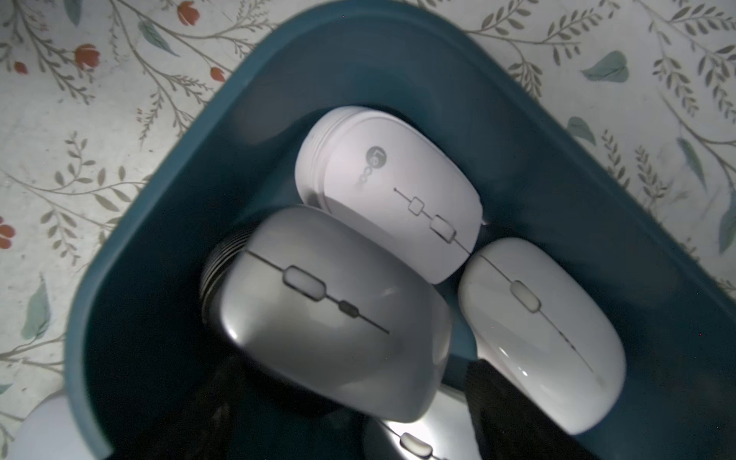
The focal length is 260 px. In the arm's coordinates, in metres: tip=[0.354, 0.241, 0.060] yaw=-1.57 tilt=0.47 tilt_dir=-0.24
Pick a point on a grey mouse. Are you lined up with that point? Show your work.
Grey mouse: at (323, 307)
Where the gripper would land: (358, 372)
Gap right in the image: about -0.013 m
Gap up in the image: about 0.024 m
Image right, in the arm's axes = (cos(yaw), sin(yaw)) = (cos(-1.57), sin(-1.57)) = (0.001, -1.000)
Image up, in the arm's axes = (-sin(yaw), cos(yaw)) = (1.000, 0.001)
Move = gap right * image right + gap up * image up = -0.013 * (0.001, -1.000) + 0.024 * (1.000, 0.001) = (0.024, 0.013) m
Target = tip + move = (0.354, 0.241) + (0.024, 0.013) = (0.378, 0.254) m
Distance to move = sqrt(0.024^2 + 0.013^2) = 0.027 m
Lined up (within 0.02 m)? 0.027 >= 0.02, so no
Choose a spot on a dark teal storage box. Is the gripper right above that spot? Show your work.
Dark teal storage box: at (379, 55)
Where the gripper would land: (358, 372)
Gap right in the image: about 0.007 m
Gap up in the image: about 0.108 m
Image right, in the arm's axes = (cos(yaw), sin(yaw)) = (cos(-1.57), sin(-1.57)) = (0.001, -1.000)
Image up, in the arm's axes = (-sin(yaw), cos(yaw)) = (1.000, 0.001)
Move = gap right * image right + gap up * image up = 0.007 * (0.001, -1.000) + 0.108 * (1.000, 0.001) = (0.108, -0.007) m
Target = tip + move = (0.354, 0.241) + (0.108, -0.007) = (0.462, 0.234) m
Distance to move = sqrt(0.108^2 + (-0.007)^2) = 0.108 m
Lined up (within 0.02 m)? 0.108 >= 0.02, so no
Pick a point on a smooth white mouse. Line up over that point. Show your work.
Smooth white mouse: at (548, 339)
Where the gripper would land: (358, 372)
Gap right in the image: about 0.098 m
Gap up in the image: about -0.002 m
Image right, in the arm's axes = (cos(yaw), sin(yaw)) = (cos(-1.57), sin(-1.57)) = (0.001, -1.000)
Image up, in the arm's axes = (-sin(yaw), cos(yaw)) = (1.000, 0.001)
Move = gap right * image right + gap up * image up = 0.098 * (0.001, -1.000) + (-0.002) * (1.000, 0.001) = (-0.002, -0.098) m
Target = tip + move = (0.354, 0.241) + (-0.002, -0.098) = (0.352, 0.143) m
Distance to move = sqrt((-0.002)^2 + (-0.098)^2) = 0.098 m
Lined up before the move (within 0.02 m)? 0.098 >= 0.02, so no
